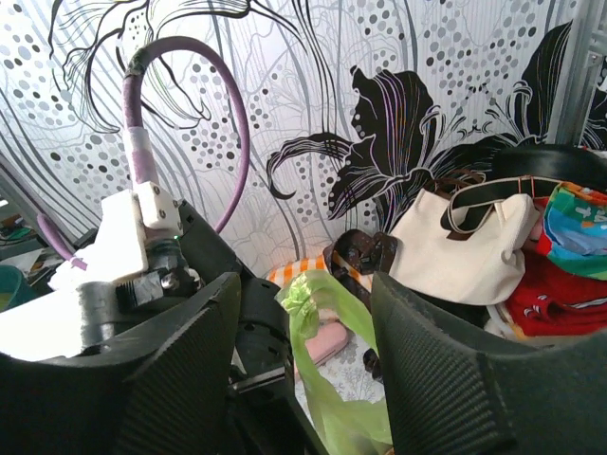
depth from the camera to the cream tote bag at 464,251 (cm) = 68.6
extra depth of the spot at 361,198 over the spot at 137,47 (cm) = 25.6
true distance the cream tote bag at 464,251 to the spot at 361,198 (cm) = 24.0
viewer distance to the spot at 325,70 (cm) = 62.0
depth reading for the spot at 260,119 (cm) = 66.0
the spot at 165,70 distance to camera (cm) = 58.2
